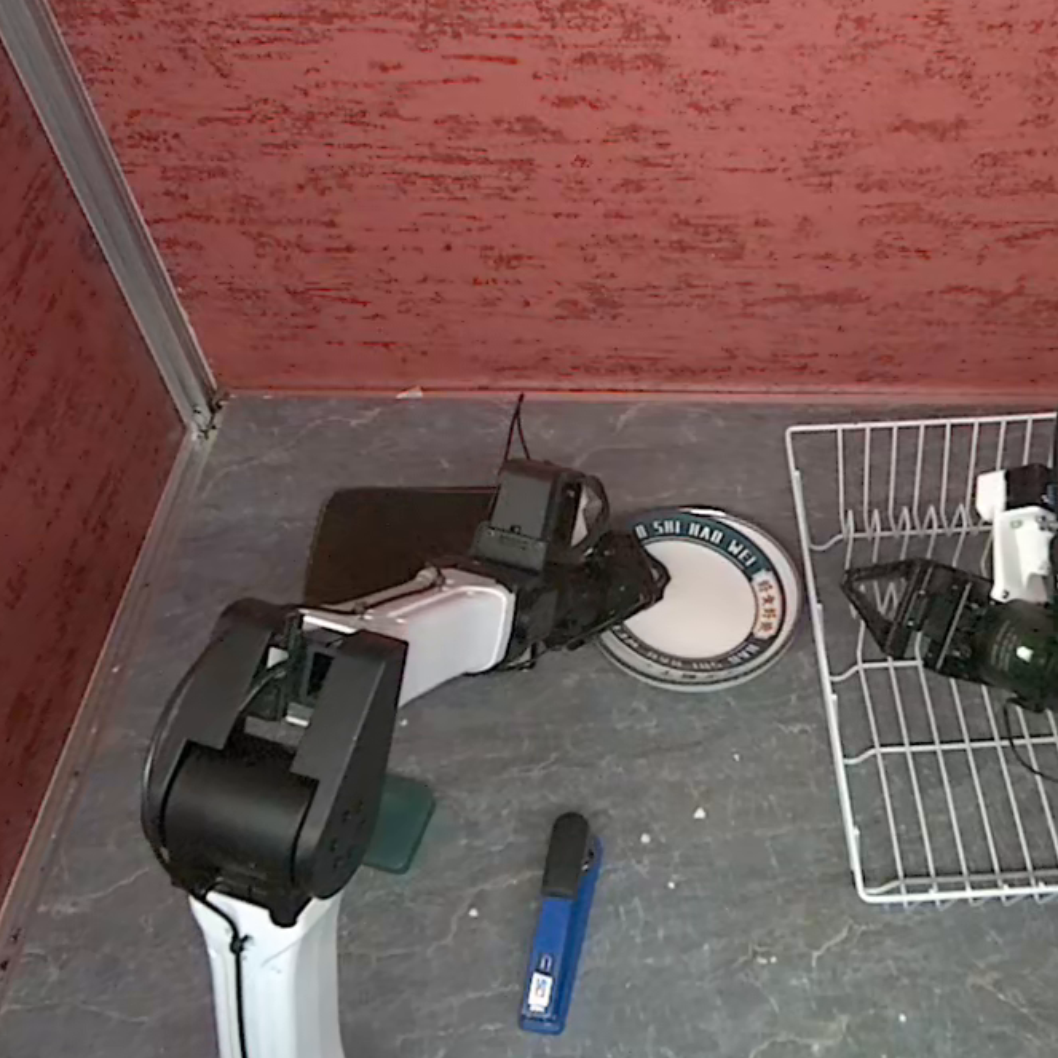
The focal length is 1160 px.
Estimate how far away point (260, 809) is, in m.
0.530
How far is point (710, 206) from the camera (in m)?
1.091
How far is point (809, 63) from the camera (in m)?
0.977
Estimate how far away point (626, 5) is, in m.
0.939
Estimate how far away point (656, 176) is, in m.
1.064
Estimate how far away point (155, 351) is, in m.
1.202
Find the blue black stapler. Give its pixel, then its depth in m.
(575, 852), 0.872 m
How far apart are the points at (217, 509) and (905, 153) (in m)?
0.752
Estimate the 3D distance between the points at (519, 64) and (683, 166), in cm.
17.0
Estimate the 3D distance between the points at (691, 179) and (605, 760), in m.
0.528
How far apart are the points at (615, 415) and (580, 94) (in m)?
0.353
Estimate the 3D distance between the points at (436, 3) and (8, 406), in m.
0.479
